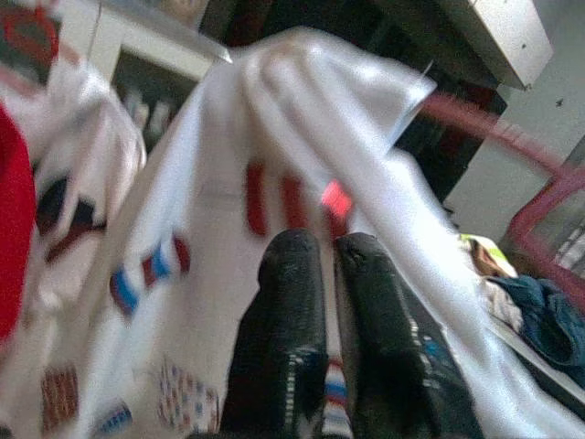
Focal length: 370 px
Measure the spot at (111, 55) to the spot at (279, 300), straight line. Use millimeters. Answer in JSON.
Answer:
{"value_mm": 1055}
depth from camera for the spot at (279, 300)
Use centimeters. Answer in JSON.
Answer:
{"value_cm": 6.5}
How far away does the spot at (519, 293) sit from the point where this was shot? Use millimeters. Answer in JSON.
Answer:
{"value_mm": 704}
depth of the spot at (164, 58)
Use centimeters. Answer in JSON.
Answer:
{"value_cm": 100.5}
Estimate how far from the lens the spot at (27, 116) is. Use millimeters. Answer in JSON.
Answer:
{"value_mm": 396}
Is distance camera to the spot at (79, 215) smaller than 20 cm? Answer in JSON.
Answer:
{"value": false}
